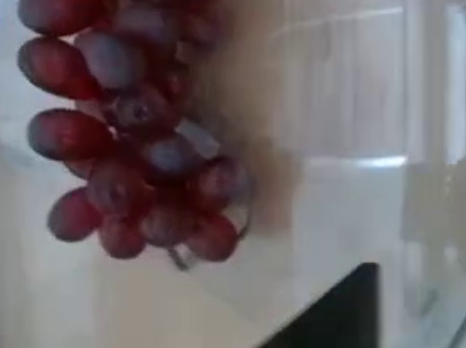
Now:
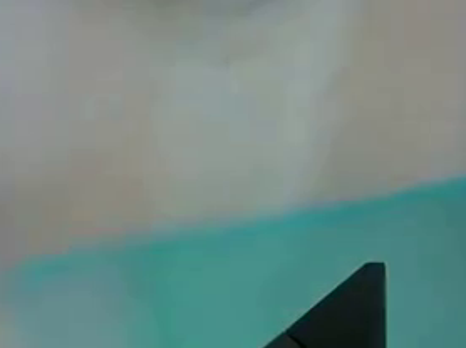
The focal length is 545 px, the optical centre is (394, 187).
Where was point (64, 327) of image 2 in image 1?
out of view
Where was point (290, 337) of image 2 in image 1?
on the gripper
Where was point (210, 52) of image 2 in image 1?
out of view
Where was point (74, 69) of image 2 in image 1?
out of view
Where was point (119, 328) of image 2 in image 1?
out of view
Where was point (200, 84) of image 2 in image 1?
out of view
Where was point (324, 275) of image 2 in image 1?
out of view
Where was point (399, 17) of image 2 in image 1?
out of view
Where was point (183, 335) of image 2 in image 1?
out of view
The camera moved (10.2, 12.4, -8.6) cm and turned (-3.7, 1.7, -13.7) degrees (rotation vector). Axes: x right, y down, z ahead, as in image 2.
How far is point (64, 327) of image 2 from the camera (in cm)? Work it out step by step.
In image 1: out of view, so can't triangulate
Estimated depth: about 32.8 cm
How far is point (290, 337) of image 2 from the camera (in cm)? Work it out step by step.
In image 1: it moves with the camera, so can't triangulate
Estimated depth: about 7.3 cm
